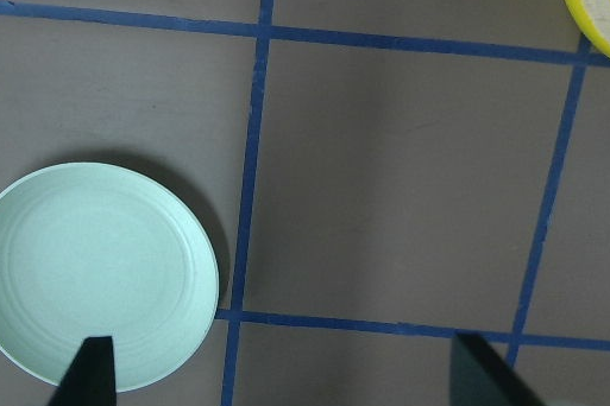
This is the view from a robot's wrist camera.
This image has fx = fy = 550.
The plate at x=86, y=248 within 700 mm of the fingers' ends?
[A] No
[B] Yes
B
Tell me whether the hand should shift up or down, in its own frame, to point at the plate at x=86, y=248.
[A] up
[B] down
B
